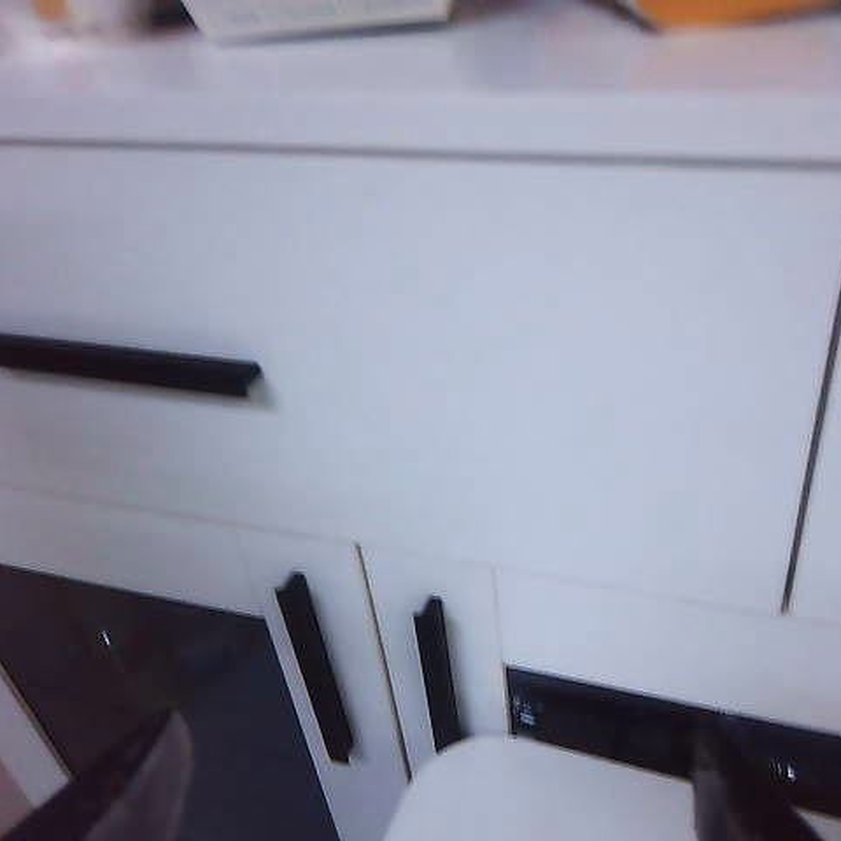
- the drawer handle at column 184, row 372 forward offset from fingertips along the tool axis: 236 millimeters
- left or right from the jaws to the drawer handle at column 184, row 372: left
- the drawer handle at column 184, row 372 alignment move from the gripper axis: 136 millimeters left, 80 millimeters down
